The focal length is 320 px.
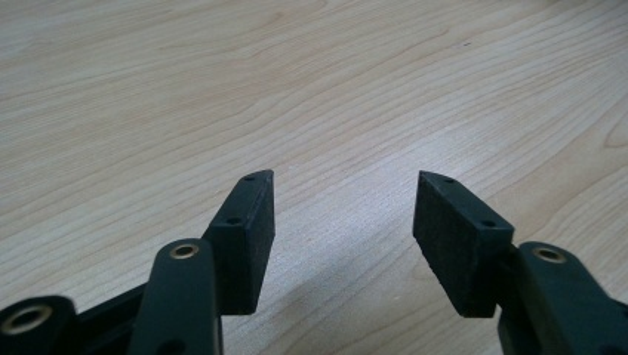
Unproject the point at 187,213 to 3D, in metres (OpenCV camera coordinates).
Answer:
(-0.058, 0.016, 0.147)

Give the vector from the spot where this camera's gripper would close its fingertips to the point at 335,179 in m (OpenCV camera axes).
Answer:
(0.001, -0.007, 0.043)

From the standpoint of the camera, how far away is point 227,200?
84 mm

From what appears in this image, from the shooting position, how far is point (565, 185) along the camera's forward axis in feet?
0.50

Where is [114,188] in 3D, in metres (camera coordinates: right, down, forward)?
(-0.097, 0.005, 0.156)

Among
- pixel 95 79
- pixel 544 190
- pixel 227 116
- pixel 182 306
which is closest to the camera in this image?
pixel 182 306

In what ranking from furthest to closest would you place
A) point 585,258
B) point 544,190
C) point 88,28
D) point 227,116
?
point 88,28 > point 227,116 > point 544,190 > point 585,258

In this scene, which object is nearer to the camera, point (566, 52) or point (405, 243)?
point (405, 243)

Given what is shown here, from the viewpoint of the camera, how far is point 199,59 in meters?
0.22

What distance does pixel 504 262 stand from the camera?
0.07 metres

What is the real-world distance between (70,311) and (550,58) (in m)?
0.28

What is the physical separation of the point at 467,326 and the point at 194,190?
0.423 ft

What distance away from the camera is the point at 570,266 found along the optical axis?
6.0 centimetres

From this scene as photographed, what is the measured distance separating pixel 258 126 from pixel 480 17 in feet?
0.66

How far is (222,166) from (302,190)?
0.04 m

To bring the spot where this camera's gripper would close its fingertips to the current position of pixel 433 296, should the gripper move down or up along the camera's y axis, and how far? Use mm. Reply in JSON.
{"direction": "down", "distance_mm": 38}

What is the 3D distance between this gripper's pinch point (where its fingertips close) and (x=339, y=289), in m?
0.04

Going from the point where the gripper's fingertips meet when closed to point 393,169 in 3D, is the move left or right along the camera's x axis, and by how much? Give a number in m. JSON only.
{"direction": "right", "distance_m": 0.030}

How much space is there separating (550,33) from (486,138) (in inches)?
5.14

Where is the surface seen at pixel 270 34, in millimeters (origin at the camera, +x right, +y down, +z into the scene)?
(-33, -108, 241)

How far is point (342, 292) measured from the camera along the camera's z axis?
12.4cm

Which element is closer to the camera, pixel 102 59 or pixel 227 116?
pixel 227 116

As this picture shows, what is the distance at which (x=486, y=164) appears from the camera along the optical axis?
0.16 metres

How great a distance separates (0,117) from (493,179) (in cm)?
27.8

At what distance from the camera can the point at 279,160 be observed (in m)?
0.17

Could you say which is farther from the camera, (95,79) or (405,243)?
(95,79)

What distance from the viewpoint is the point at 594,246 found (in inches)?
5.23
